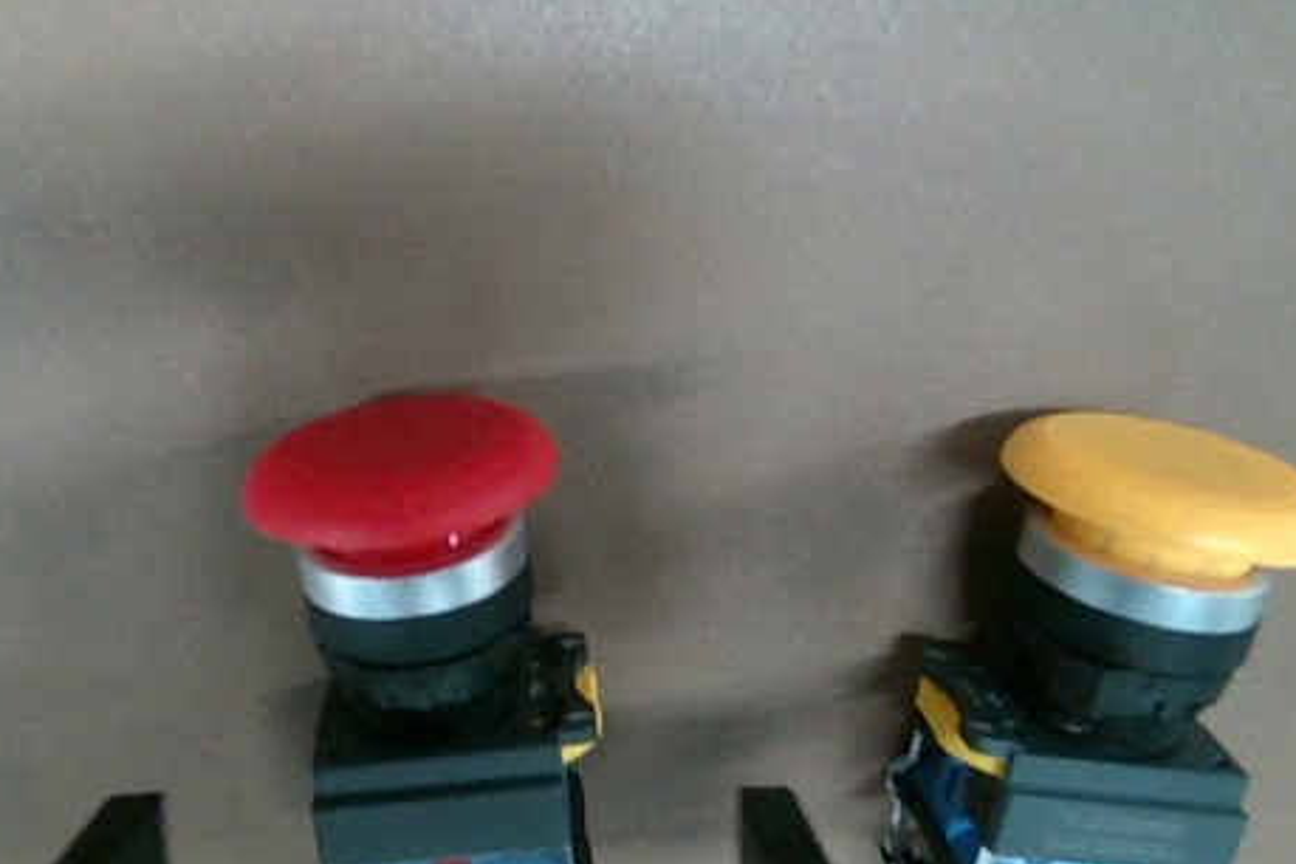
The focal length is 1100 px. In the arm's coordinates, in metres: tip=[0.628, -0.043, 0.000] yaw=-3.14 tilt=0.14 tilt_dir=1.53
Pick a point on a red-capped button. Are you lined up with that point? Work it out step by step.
Red-capped button: pixel (399, 484)
Where the gripper would land: (451, 820)
Error right in the picture ≈ -0.003 m
Error up in the picture ≈ 0.060 m
Picture right, in the arm's axes = (cos(yaw), sin(yaw)) = (cos(-3.14), sin(-3.14)) = (-1.000, -0.002)
Picture up, in the arm's axes = (-sin(yaw), cos(yaw)) = (0.002, -1.000)
Move = error right * picture right + error up * picture up = -0.003 * (-1.000, -0.002) + 0.060 * (0.002, -1.000) = (0.003, -0.060) m
Target = tip + move = (0.628, -0.043) + (0.003, -0.060) = (0.631, -0.103) m
Distance to move = sqrt(0.003^2 + (-0.060)^2) = 0.060 m
Lined up (within 0.02 m)? 0.060 >= 0.02, so no
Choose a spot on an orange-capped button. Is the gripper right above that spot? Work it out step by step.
Orange-capped button: pixel (1167, 504)
Where the gripper would land: (451, 820)
Error right in the picture ≈ 0.089 m
Error up in the picture ≈ 0.056 m
Picture right, in the arm's axes = (cos(yaw), sin(yaw)) = (cos(-3.14), sin(-3.14)) = (-1.000, -0.002)
Picture up, in the arm's axes = (-sin(yaw), cos(yaw)) = (0.002, -1.000)
Move = error right * picture right + error up * picture up = 0.089 * (-1.000, -0.002) + 0.056 * (0.002, -1.000) = (-0.089, -0.056) m
Target = tip + move = (0.628, -0.043) + (-0.089, -0.056) = (0.539, -0.099) m
Distance to move = sqrt((-0.089)^2 + (-0.056)^2) = 0.105 m
Lined up (within 0.02 m)? 0.105 >= 0.02, so no
